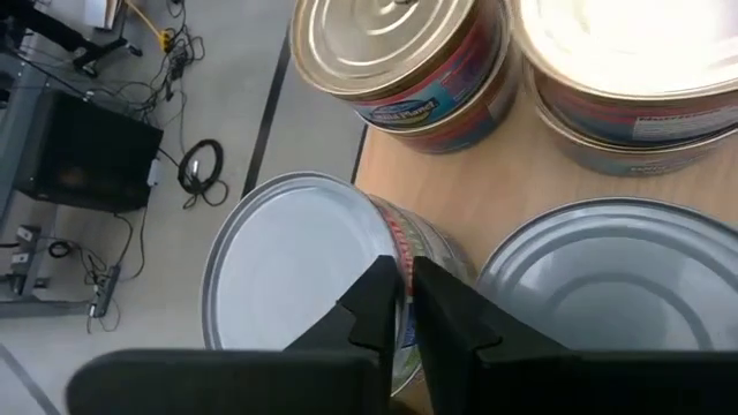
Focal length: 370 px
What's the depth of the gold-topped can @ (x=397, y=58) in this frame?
Roughly 13.8 cm from the viewpoint.
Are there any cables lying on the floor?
Yes, there are.
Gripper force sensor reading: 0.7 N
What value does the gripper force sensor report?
The gripper force sensor reports 0.7 N.
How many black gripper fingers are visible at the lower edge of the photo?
There are two black gripper fingers visible.
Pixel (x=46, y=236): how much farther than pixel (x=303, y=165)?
Just about 70.4 cm.
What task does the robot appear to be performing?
Grasping or placing a can
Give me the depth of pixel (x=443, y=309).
That's 7.4 cm.
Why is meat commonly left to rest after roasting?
Resting allows the juices to redistribute, so that less liquid is lost when the meat is carved.
